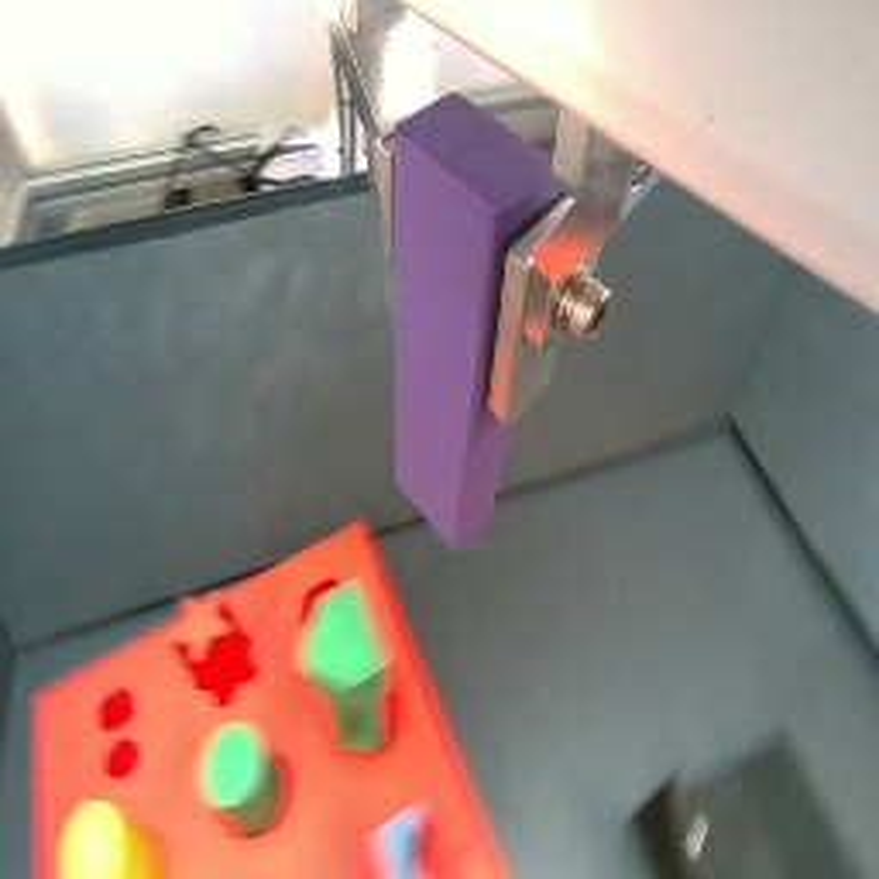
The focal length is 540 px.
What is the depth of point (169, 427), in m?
0.412
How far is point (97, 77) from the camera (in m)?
0.740
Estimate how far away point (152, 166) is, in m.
0.754
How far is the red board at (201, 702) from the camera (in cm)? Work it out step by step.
Real size ≈ 25.9 cm
Edges: (36, 702), (437, 702)
Size in pixels = 437 − 36 = 401 px
Depth = focal length × real size / size in pixels = 540 × 25.9 / 401 = 34.9 cm
